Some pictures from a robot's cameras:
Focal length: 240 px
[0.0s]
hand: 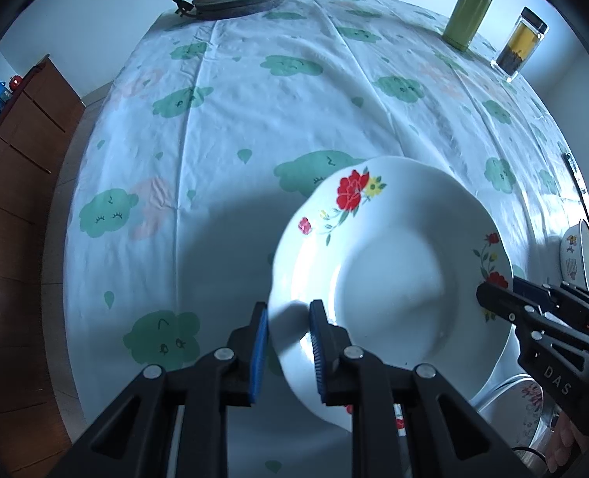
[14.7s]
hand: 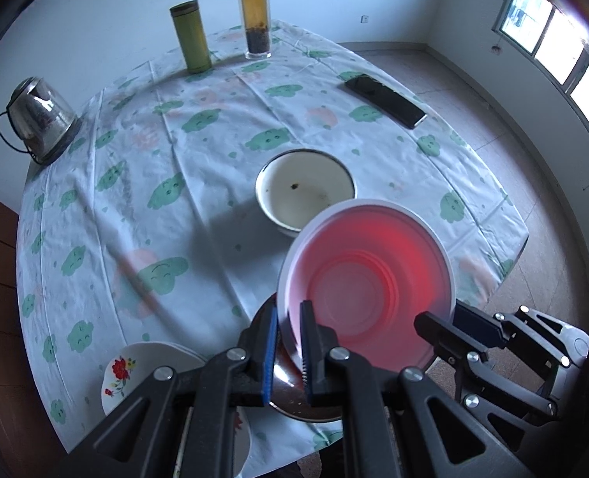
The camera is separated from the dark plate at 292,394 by 172 mm.
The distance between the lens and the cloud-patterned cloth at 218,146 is 326 mm.
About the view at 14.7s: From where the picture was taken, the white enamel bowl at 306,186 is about 300 mm away.
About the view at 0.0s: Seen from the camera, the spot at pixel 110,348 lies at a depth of 128 mm.
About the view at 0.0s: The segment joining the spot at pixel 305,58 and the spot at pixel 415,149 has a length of 158 mm.
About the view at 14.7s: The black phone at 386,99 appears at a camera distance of 372 mm.
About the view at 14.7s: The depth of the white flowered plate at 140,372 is 188 mm.
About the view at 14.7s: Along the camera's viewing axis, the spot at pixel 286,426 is 196 mm out.
